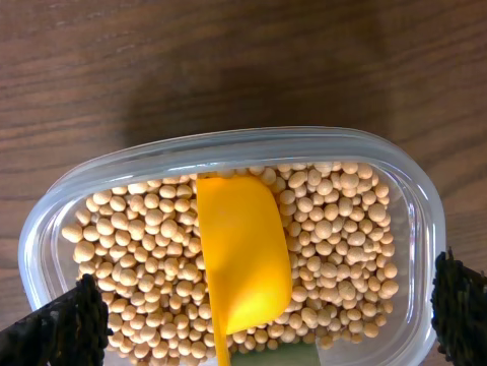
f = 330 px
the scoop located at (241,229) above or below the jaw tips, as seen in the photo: above
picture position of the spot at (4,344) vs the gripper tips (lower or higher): lower
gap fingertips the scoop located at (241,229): 3.9 centimeters
